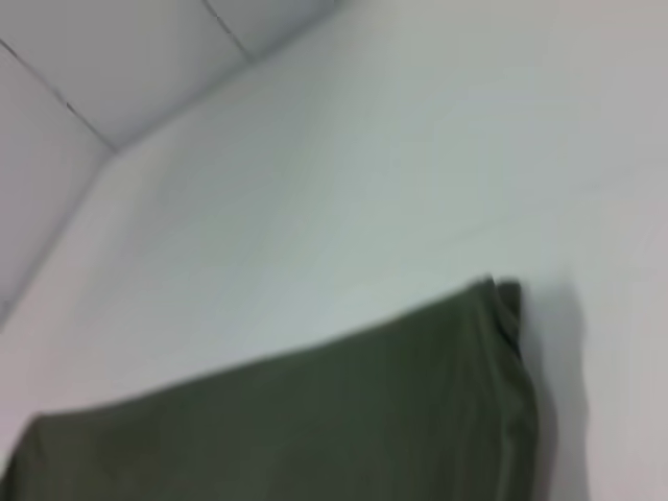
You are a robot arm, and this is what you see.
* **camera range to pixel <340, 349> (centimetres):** 42.0
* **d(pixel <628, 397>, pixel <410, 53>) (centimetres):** 48.5
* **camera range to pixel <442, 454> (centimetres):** 31.4
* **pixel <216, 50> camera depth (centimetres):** 105.5
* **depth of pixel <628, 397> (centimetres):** 28.0
